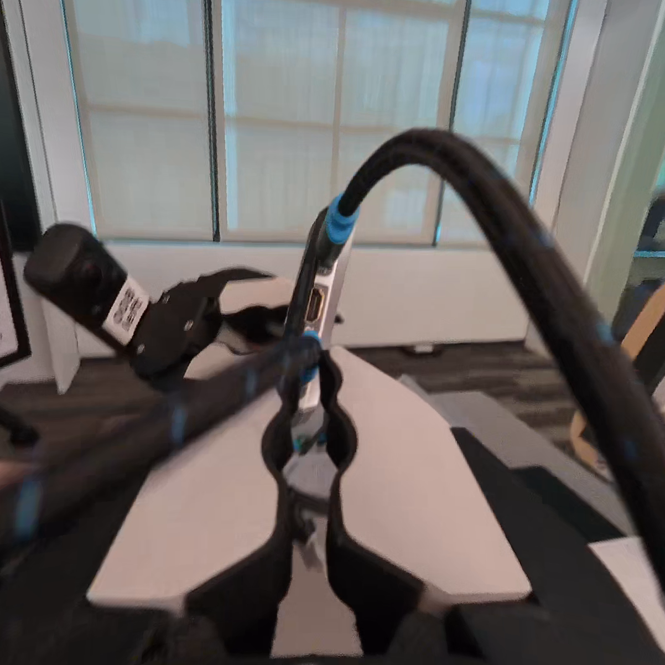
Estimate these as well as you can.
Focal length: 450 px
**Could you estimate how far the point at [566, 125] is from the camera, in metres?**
3.320 metres

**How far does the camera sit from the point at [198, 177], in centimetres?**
279.6 centimetres

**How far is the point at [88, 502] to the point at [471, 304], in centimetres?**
363.6 centimetres

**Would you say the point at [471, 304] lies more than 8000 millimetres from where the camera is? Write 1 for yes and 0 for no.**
0

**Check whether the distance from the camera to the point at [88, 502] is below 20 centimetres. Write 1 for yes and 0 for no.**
1

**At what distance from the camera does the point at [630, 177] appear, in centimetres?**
325.8 centimetres

